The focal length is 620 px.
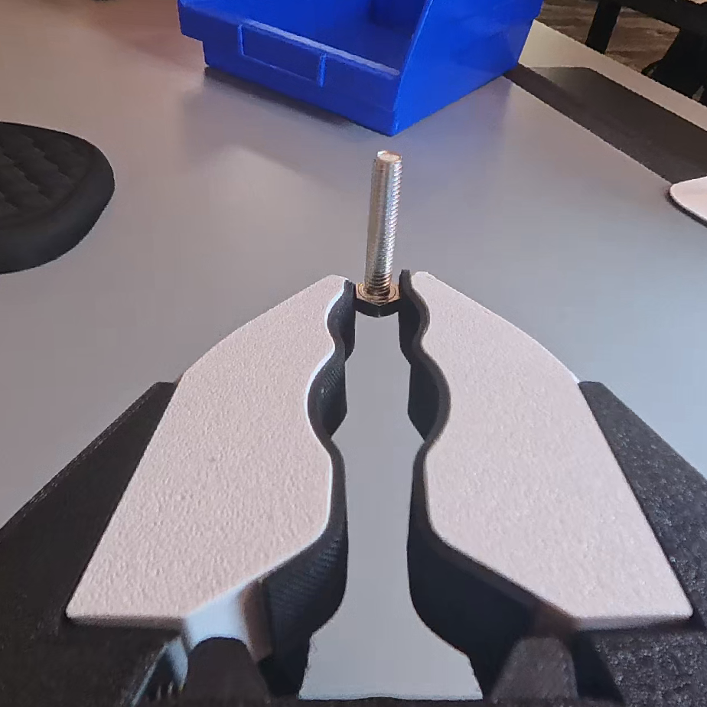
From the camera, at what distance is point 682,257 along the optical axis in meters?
0.378

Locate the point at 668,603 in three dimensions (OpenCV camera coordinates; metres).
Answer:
(0.033, 0.026, 0.065)

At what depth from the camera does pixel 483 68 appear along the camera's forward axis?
542 millimetres

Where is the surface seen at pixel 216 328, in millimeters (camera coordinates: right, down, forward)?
(-61, -13, 279)

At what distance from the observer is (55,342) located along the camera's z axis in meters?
0.260

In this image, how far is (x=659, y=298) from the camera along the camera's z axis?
33.9 centimetres

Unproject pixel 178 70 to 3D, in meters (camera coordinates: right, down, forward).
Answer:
(-0.142, -0.235, 0.499)

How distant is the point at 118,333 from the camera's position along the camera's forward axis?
0.269 metres

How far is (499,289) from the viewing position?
328 millimetres

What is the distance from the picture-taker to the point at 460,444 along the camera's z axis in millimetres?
85

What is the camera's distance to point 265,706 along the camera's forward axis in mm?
55

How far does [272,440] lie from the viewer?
86 millimetres
